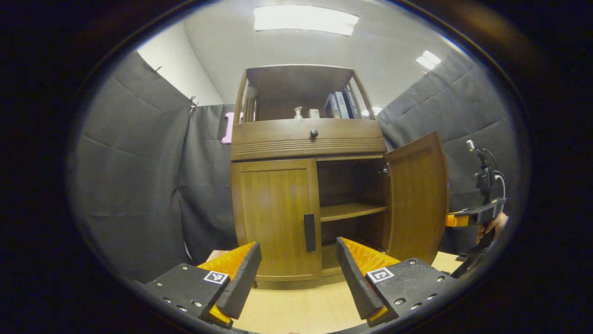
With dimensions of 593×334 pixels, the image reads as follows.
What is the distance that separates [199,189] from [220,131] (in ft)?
1.936

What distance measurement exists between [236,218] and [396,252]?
0.632m

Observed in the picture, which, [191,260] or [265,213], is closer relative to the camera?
[265,213]

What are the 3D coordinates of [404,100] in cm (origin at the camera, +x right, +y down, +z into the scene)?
(100.0, -71.0, 95.1)

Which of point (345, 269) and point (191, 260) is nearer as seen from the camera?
point (345, 269)

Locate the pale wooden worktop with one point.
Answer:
[296, 305]

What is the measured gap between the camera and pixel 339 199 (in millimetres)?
804

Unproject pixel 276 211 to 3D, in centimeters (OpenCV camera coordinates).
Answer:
(-6.4, 16.1, 47.4)

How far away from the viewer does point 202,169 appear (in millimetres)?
996

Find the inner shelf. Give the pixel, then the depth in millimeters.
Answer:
(352, 210), 545 millimeters

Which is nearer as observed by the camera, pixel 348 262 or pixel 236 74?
pixel 348 262

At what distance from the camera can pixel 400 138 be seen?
108.4 centimetres

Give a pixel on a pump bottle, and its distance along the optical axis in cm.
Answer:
(298,112), 82.1 cm

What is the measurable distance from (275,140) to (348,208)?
45.2 cm

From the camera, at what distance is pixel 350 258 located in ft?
0.326

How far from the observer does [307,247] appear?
0.435 m

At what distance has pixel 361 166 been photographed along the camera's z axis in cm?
71.9

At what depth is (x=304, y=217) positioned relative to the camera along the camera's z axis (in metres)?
0.460

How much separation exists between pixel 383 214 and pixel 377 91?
2172 millimetres

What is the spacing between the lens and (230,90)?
8.022 ft

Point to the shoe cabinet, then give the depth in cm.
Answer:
(308, 139), 51.4 cm
